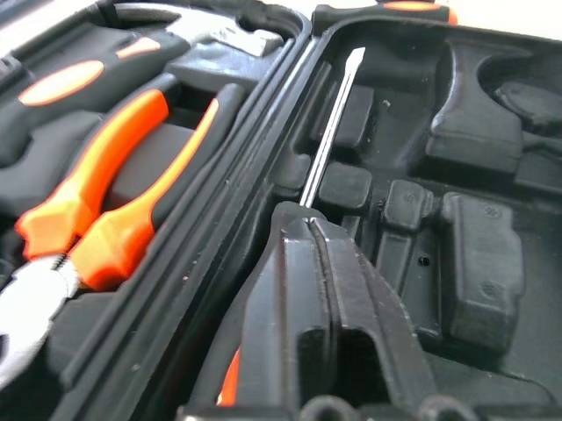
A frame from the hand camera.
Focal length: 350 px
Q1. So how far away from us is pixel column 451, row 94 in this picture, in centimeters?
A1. 15.0 centimeters

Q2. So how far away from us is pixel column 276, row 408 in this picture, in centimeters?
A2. 5.0 centimeters

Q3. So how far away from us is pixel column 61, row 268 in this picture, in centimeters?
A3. 10.0 centimeters

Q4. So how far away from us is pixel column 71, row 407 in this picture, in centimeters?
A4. 7.5 centimeters

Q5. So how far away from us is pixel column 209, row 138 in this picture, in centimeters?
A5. 12.9 centimeters

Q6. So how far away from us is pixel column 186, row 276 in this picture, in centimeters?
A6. 9.4 centimeters

